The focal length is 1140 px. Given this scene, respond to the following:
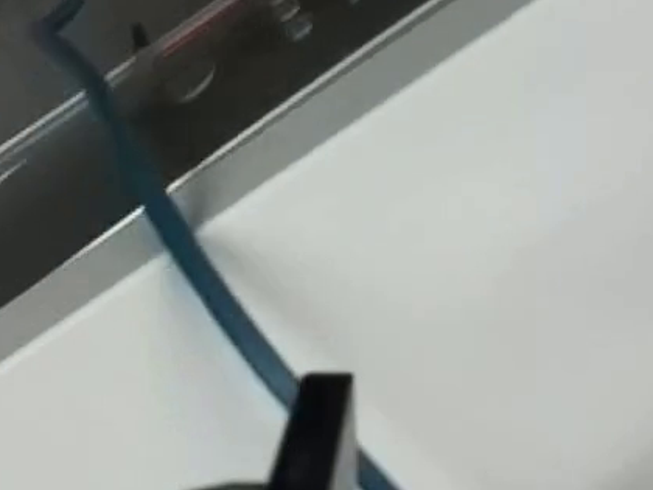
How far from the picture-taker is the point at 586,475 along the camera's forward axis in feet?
1.250

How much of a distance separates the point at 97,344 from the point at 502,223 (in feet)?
0.403

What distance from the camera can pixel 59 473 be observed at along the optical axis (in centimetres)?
34.3

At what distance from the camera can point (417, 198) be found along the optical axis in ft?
1.090

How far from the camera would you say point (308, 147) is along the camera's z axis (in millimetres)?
327

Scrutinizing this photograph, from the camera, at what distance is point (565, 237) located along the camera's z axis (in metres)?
0.345

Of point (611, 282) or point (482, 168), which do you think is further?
point (611, 282)

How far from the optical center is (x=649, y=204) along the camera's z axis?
347 mm

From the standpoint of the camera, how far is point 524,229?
1.121 feet

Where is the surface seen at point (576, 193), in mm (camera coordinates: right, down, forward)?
(76, -16, 341)

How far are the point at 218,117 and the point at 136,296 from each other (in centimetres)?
7.6

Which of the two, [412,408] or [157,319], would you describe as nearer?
[157,319]

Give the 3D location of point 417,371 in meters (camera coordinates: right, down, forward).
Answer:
(0.029, 0.039, 0.353)

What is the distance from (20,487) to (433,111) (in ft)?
0.535

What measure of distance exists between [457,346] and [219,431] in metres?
0.077

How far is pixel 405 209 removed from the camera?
333mm

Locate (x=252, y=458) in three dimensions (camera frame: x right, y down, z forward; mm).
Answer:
(-22, 66, 353)

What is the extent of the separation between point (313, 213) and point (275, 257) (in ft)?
0.054

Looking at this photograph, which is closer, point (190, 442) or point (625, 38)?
point (625, 38)

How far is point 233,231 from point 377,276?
0.146 ft

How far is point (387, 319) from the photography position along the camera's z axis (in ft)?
1.130
